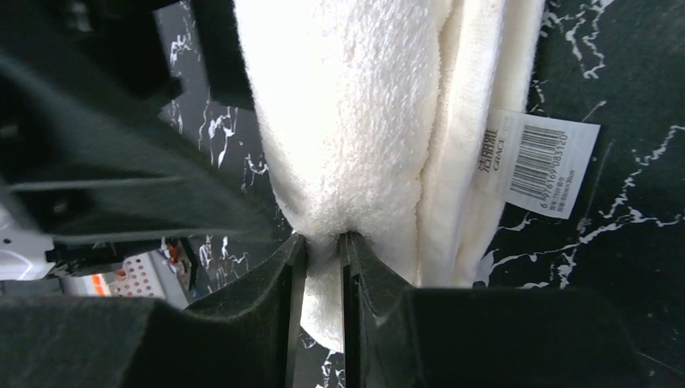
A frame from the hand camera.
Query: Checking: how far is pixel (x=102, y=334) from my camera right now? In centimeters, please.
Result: 3.2 cm
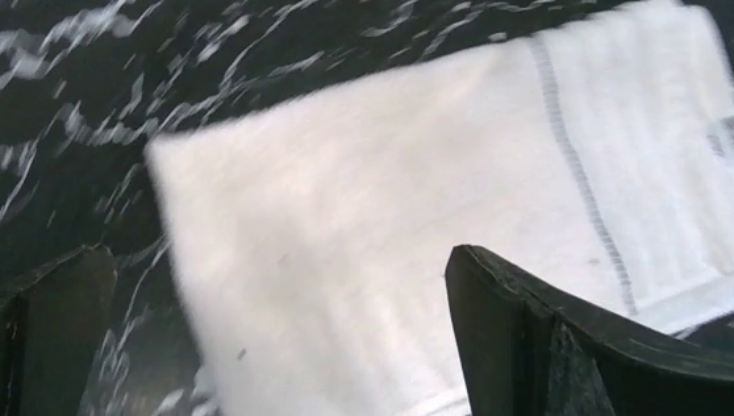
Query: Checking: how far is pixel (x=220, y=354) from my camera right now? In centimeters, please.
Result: 26.4 cm
